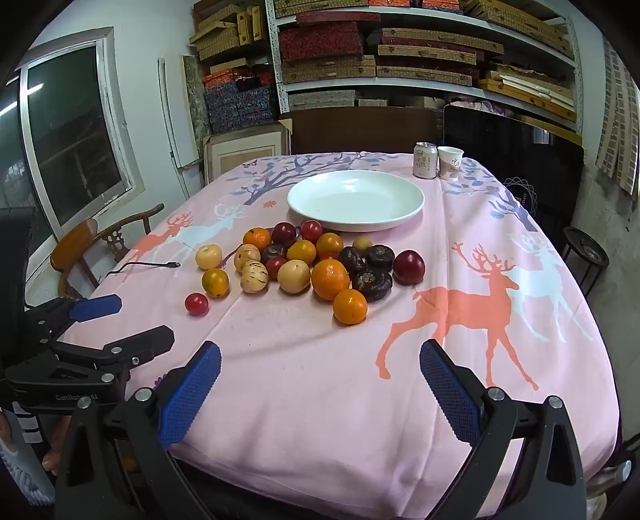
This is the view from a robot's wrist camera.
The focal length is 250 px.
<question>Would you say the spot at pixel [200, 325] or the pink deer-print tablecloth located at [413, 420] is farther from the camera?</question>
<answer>spot at pixel [200, 325]</answer>
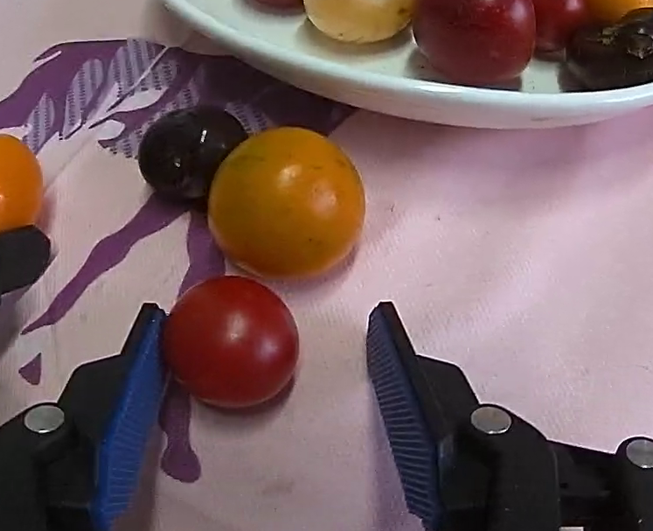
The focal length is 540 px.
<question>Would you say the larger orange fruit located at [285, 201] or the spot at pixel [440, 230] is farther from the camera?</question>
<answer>spot at pixel [440, 230]</answer>
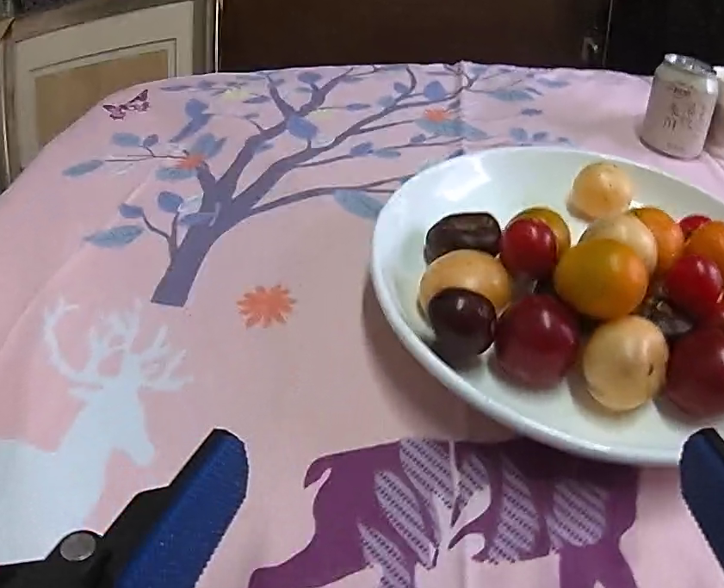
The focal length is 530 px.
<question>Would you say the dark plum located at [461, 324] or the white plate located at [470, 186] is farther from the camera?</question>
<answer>white plate</answer>
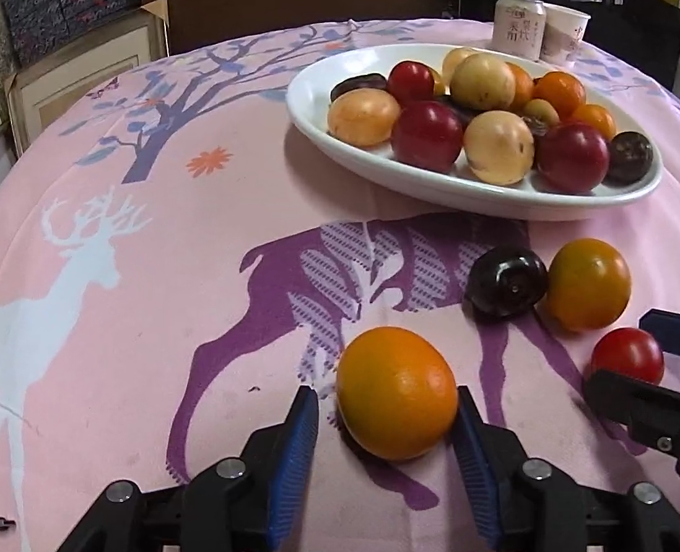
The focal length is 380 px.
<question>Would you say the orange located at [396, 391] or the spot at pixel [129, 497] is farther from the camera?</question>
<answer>orange located at [396, 391]</answer>
